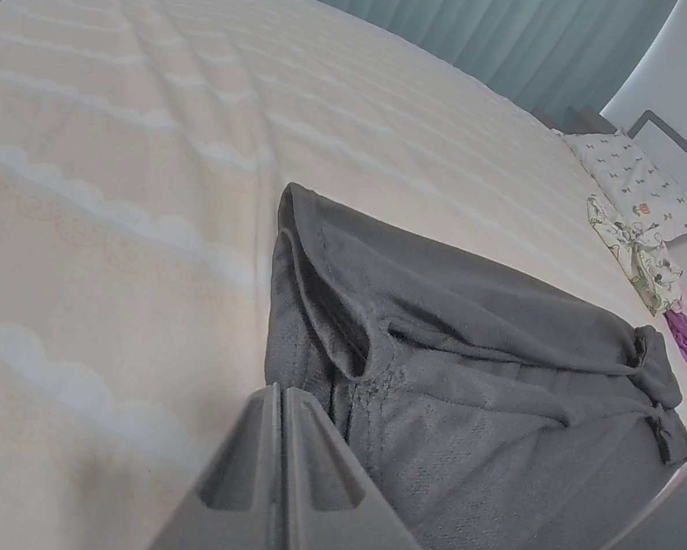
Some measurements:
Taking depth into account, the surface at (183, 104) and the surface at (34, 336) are 7.3 in apart.
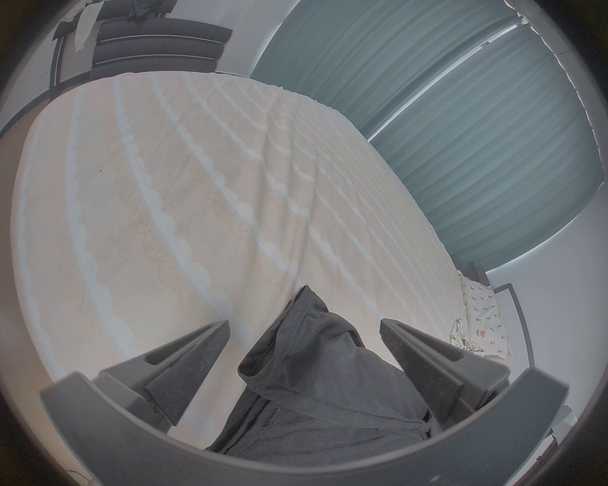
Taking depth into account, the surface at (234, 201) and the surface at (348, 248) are 7.2 in apart.
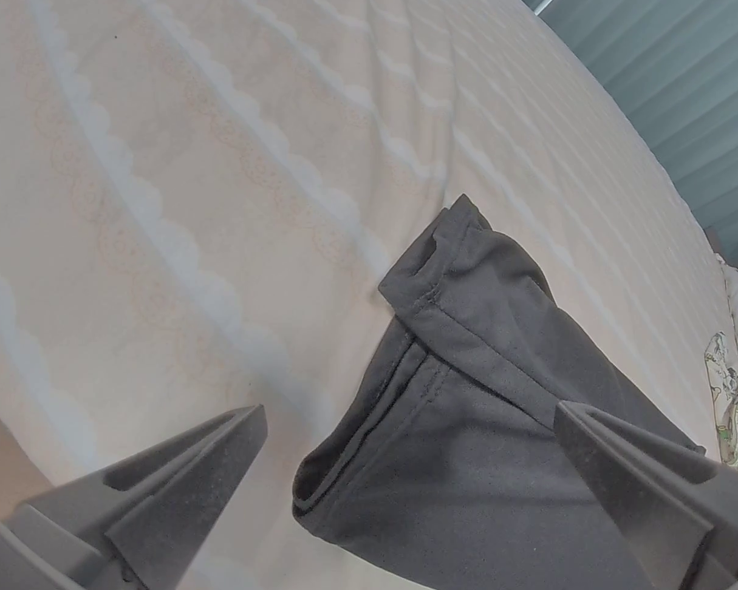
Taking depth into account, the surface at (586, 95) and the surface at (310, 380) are 34.1 in apart.
